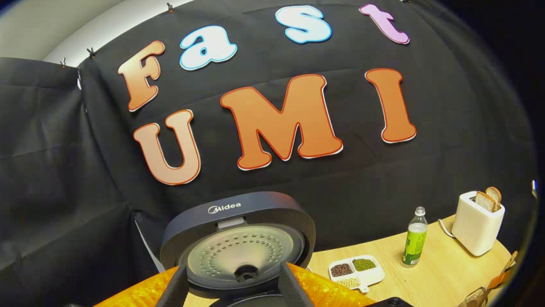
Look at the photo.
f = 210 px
Question: What's the range from the camera to pixel <375, 171>? I need it in centimetres. Round it.
Answer: approx. 64 cm

Question: From this vantage point, how far off is the open rice cooker at <242, 282>? I need it in centimetres. Round it.
Answer: approx. 28 cm

Question: Looking at this photo, what's the depth of pixel <258, 198>? I need it in centimetres. Round it.
Answer: approx. 23 cm

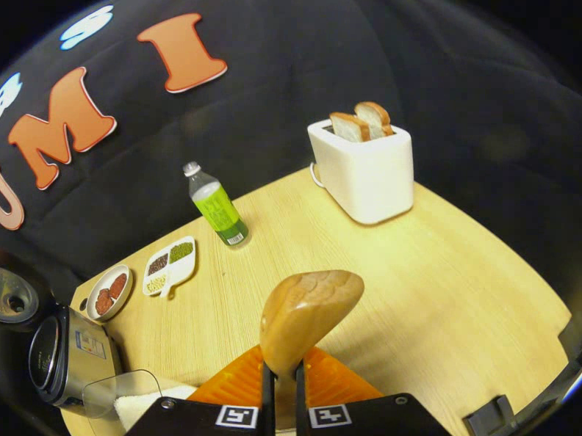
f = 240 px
Question: What's the range from the camera to the wooden spoon at <305, 315>? I need it in centimetres. Round it.
Answer: approx. 8 cm

Question: From this vantage point, how far off is the counter at <397, 279>? I need it in centimetres. Round it.
Answer: approx. 29 cm

Question: Looking at this photo, what's the depth of the toaster at <364, 169>? I need it in centimetres. Round it.
Answer: approx. 32 cm

